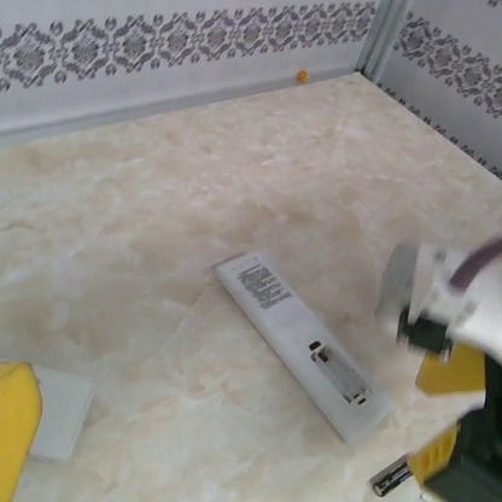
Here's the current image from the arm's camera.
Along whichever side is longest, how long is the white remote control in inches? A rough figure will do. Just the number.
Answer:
7
